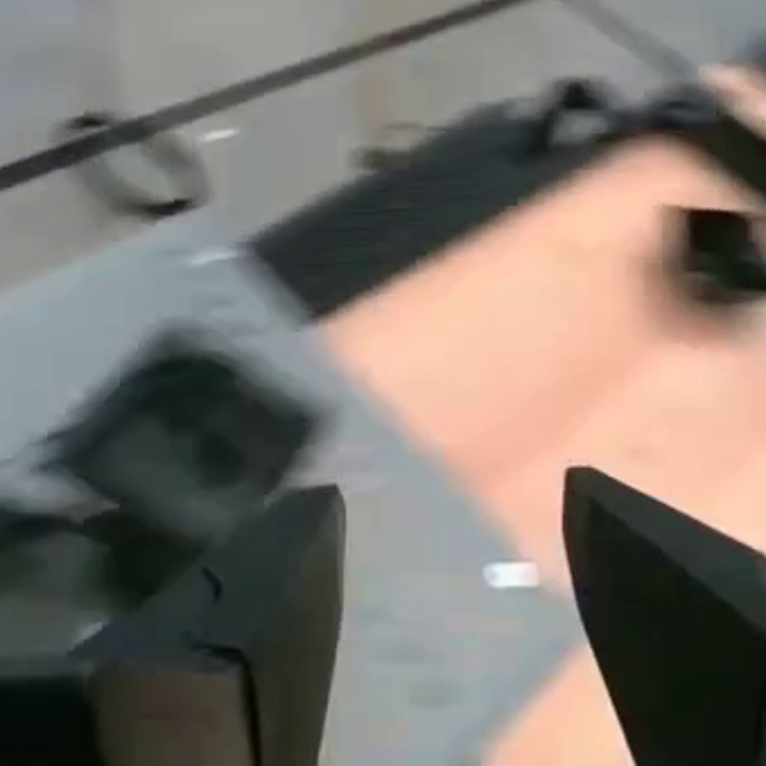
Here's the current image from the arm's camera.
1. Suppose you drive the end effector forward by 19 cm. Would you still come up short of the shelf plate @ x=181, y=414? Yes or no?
no
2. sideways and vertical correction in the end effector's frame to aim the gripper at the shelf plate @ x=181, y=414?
left by 7.6 cm; down by 4.2 cm
